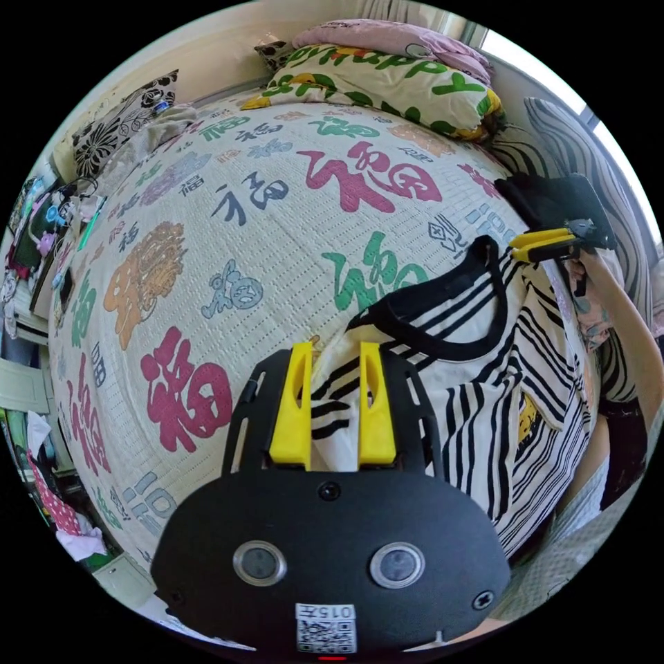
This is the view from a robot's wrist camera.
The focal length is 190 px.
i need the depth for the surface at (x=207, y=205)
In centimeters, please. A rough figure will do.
21 cm
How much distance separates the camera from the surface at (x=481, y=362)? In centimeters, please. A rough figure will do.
19 cm
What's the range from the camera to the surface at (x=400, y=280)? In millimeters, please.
198 mm
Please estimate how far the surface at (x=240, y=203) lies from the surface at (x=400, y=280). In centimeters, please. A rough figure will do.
24 cm
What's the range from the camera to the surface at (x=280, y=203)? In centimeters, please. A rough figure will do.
21 cm
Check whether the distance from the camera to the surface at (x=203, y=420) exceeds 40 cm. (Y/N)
N
